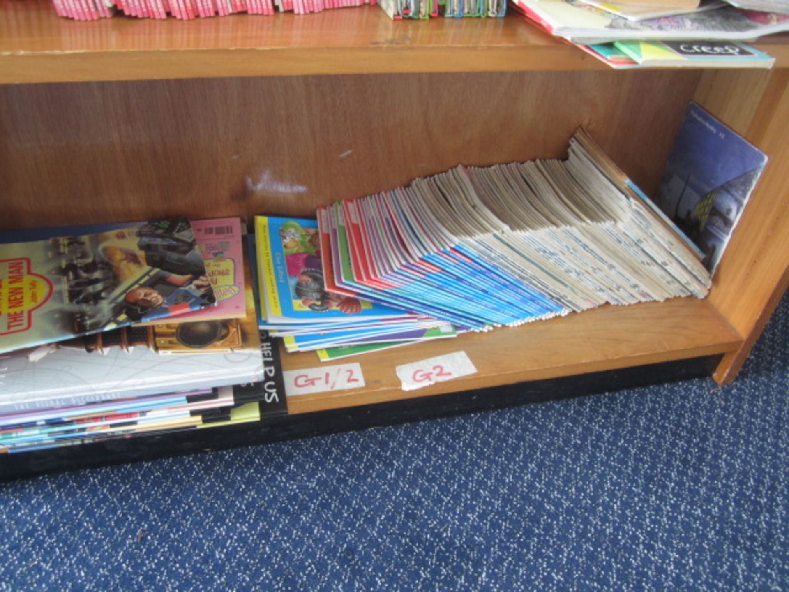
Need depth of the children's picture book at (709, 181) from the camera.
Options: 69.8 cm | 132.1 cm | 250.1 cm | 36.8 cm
132.1 cm
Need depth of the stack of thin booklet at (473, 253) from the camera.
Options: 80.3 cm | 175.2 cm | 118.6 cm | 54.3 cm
118.6 cm
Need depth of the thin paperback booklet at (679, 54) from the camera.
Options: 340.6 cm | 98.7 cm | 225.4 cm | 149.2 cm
98.7 cm
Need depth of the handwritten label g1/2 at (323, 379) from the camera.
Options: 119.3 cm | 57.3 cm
119.3 cm
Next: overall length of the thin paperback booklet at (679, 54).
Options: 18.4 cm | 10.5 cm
18.4 cm
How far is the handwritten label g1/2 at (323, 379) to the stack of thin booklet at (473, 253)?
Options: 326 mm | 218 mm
218 mm
